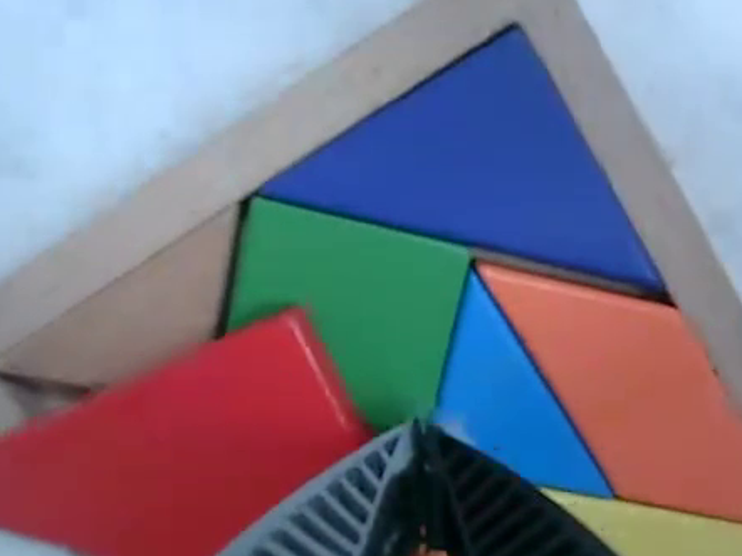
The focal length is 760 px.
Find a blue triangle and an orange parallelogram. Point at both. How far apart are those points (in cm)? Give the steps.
Blue triangle: pixel (467, 148), depth ~ 12.0 cm
Orange parallelogram: pixel (637, 393), depth ~ 13.1 cm
Difference in the image plane ~ 4.9 cm
Depth difference = 13.1 - 12.0 = 1.1 cm
Total distance = sqrt(difference in the image plane**2 + depth difference**2) = sqrt(4.9**2 + 1.1**2) = 5.0 cm
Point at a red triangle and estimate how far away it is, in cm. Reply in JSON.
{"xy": [165, 457], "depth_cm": 12.6}
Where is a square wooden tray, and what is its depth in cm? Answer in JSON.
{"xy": [679, 247], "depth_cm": 12.5}
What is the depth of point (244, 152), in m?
0.12
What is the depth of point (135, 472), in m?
0.13
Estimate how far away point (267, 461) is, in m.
0.13
